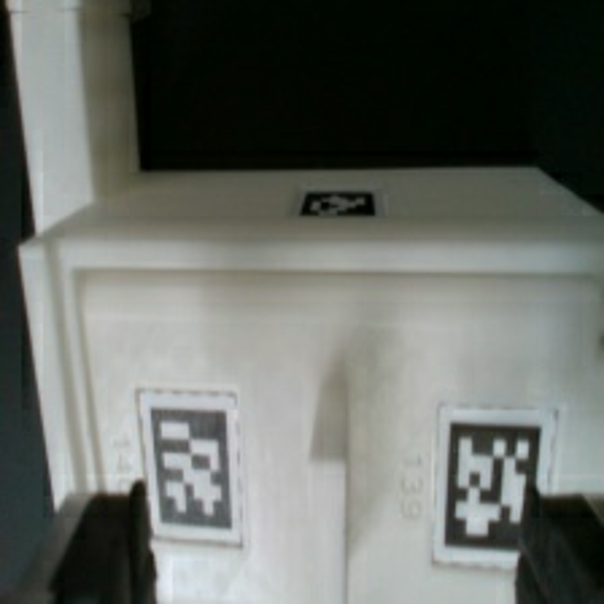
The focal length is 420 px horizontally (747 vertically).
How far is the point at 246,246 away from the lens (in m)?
0.09

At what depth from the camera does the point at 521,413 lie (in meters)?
0.10

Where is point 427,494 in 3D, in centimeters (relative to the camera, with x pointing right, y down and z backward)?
(2.9, 2.7, -10.2)

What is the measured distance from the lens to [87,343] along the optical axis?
106 mm

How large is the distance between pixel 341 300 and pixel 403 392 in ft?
0.06

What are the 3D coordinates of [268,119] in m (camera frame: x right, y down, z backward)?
(-0.013, -0.034, -0.147)

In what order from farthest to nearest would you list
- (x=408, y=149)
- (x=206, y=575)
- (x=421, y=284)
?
(x=408, y=149)
(x=206, y=575)
(x=421, y=284)

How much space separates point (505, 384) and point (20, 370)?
0.594 ft

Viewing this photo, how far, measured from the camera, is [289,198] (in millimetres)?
123

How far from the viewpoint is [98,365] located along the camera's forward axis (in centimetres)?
10.7

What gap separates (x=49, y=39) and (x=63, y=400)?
2.37 inches

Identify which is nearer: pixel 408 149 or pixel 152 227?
pixel 152 227

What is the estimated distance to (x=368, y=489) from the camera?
0.341 ft

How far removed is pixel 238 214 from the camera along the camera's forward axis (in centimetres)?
10.9

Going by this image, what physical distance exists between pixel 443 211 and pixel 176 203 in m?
0.07

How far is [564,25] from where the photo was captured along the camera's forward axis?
0.13m

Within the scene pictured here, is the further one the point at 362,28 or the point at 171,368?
the point at 362,28

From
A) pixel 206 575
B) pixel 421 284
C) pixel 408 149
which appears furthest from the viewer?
pixel 408 149

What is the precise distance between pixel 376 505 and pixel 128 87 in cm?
11.2

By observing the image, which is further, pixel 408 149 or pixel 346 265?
pixel 408 149

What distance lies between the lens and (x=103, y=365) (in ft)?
0.35

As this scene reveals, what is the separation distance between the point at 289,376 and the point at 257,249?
0.063 ft

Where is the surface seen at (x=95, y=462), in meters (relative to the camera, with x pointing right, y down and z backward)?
(-0.055, 0.024, -0.111)
